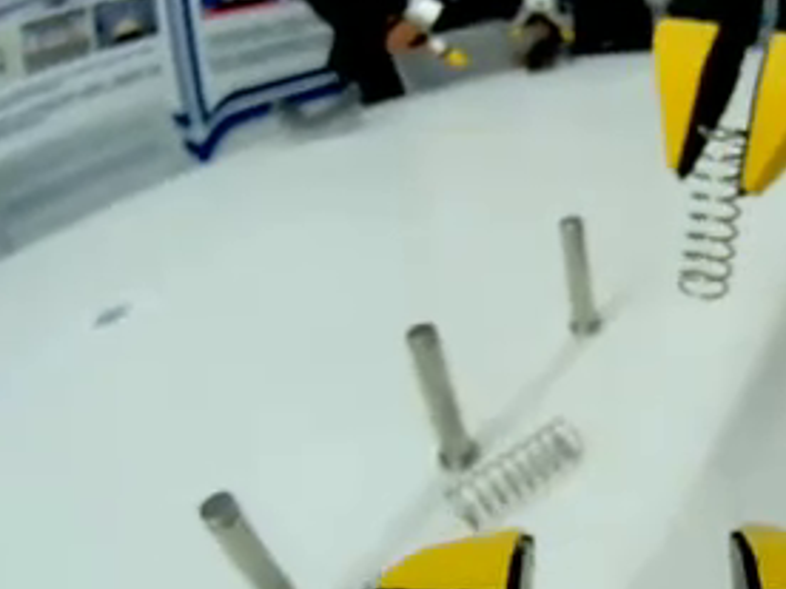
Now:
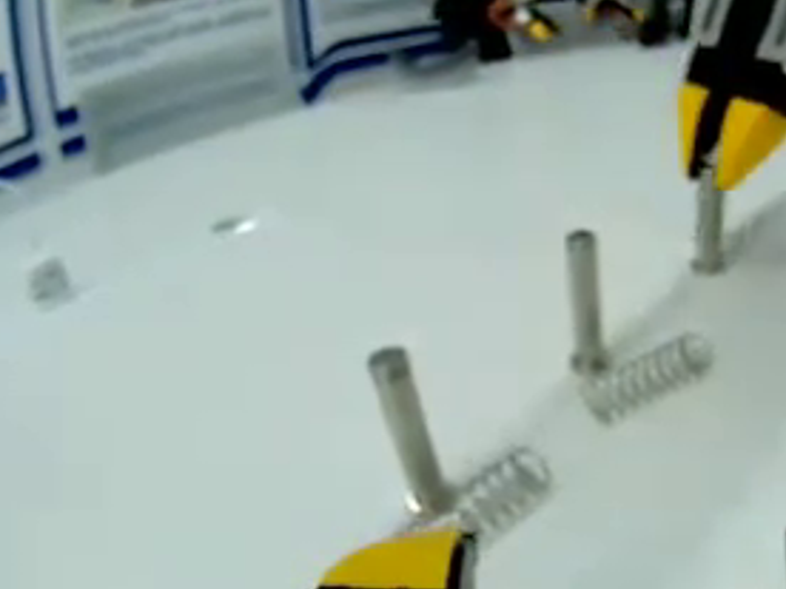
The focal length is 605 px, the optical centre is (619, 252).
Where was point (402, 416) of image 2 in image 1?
[247, 556]
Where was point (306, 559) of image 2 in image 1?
out of view
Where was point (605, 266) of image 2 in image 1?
[478, 332]
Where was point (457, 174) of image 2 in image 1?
[333, 236]
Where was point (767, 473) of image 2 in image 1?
[656, 571]
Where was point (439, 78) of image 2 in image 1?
[324, 126]
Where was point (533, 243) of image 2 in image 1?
[405, 312]
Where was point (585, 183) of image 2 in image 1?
[466, 237]
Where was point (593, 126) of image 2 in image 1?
[474, 166]
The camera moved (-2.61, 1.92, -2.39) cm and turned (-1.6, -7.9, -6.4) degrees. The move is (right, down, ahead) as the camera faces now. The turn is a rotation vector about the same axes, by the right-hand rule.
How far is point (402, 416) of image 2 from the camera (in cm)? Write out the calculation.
Same point in image 1: (247, 556)
Lens distortion: too large to triangulate
Depth by eye ≈ 15.6 cm
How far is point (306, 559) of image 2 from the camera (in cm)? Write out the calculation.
Same point in image 1: out of view, so can't triangulate
Depth by eye ≈ 15.2 cm
